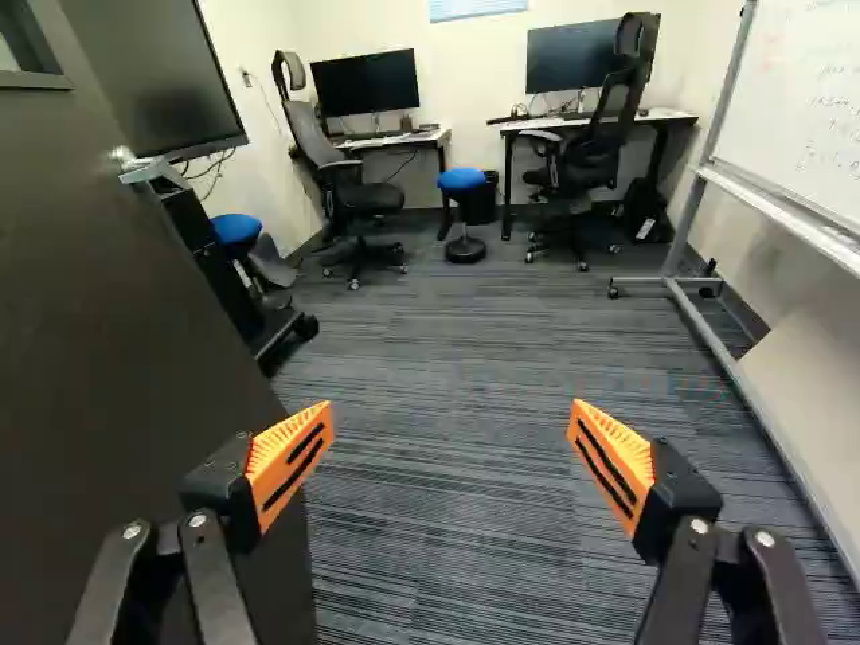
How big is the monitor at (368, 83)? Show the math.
Real size ≈ 75.3 cm
Opposite edges: (317, 91), (415, 77)
Size in pixels = √((415 - 317)² + (91 - 77)²) = 99 px
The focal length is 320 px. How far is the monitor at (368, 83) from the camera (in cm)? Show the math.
Depth = focal length · real size / size in pixels = 320 · 75.3 / 99 = 243.4 cm
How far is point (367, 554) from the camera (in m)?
0.935
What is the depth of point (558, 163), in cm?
181.7
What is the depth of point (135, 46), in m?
1.093
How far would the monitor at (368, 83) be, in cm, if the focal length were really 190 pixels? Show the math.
Depth = focal length · real size / size in pixels = 190 · 75.3 / 99 = 144.5 cm
